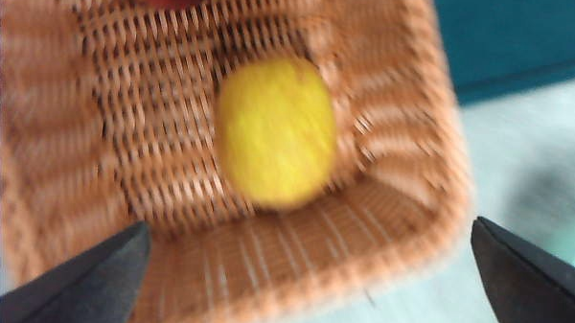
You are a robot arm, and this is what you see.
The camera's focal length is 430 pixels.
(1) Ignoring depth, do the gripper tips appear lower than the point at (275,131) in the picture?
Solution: Yes.
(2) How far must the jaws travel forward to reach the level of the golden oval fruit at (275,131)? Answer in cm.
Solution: To be level with the golden oval fruit at (275,131), the gripper must still advance 7.4 centimeters.
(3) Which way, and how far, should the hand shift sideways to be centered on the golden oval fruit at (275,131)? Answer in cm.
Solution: I need to move sideways to line up with the golden oval fruit at (275,131), and the move is 1.8 centimeters left.
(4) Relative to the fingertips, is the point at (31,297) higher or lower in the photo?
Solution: In the photo, the point at (31,297) appears lower than the fingertips.
